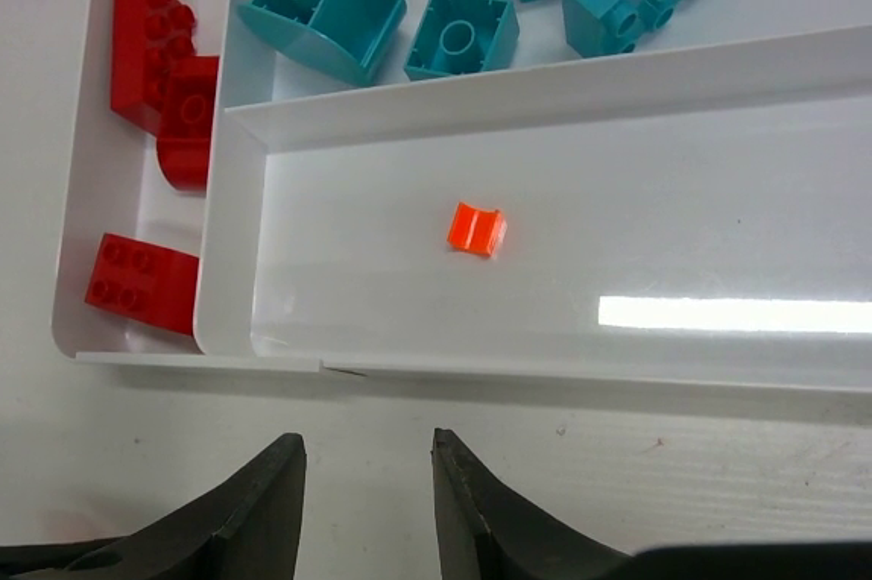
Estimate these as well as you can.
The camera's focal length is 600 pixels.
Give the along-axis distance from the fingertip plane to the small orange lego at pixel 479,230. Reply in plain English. The fingertips would draw even with the small orange lego at pixel 479,230 after a forward move of 4.0 inches.
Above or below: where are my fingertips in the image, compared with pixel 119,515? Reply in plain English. In the image, the fingertips are above pixel 119,515.
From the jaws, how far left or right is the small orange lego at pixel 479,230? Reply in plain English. Seen from the wrist camera, the small orange lego at pixel 479,230 is offset from the fingertips by 1.6 inches to the right.
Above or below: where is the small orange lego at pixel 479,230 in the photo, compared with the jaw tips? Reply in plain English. The small orange lego at pixel 479,230 appears above the jaw tips in the photo.
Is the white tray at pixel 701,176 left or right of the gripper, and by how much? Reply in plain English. The lateral move that lines the hand up with the white tray at pixel 701,176 is 4.4 inches to the right.
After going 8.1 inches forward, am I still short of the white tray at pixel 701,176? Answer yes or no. No
